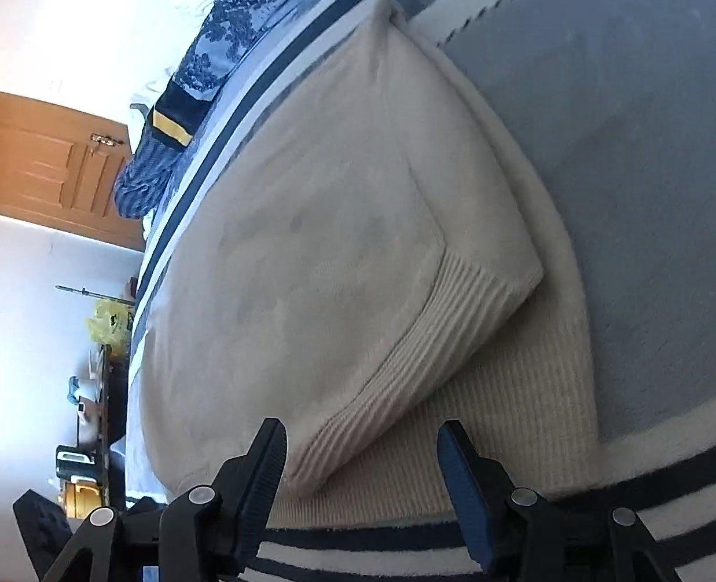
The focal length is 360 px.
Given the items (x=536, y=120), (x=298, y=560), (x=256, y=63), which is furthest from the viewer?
(x=256, y=63)

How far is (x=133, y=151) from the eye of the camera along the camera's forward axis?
3.751ft

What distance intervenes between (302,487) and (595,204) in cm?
17.4

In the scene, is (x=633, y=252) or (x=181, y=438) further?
(x=181, y=438)

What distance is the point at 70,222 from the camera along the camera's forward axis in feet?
6.305

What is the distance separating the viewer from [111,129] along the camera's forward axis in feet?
5.054

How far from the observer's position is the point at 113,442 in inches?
48.86

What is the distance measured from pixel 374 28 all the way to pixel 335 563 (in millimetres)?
343

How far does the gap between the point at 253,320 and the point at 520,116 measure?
18.5 centimetres

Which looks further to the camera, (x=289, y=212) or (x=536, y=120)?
(x=289, y=212)

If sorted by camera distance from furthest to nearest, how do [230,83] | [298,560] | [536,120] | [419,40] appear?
[230,83], [419,40], [298,560], [536,120]

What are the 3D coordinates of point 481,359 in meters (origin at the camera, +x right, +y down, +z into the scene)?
(0.045, 0.024, 0.122)

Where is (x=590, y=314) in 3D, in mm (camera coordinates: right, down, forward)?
(76, 5, 99)

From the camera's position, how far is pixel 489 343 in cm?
12.1

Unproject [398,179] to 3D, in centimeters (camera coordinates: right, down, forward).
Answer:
(1.8, -5.1, 15.6)

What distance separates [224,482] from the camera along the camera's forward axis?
0.263 feet

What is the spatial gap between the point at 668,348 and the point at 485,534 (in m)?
0.078

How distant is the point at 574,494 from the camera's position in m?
0.083

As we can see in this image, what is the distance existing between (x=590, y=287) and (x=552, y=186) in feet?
0.141

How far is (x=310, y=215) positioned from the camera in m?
0.198

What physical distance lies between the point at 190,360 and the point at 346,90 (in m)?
0.244

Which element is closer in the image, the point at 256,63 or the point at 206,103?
the point at 256,63

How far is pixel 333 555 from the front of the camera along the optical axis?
142 millimetres
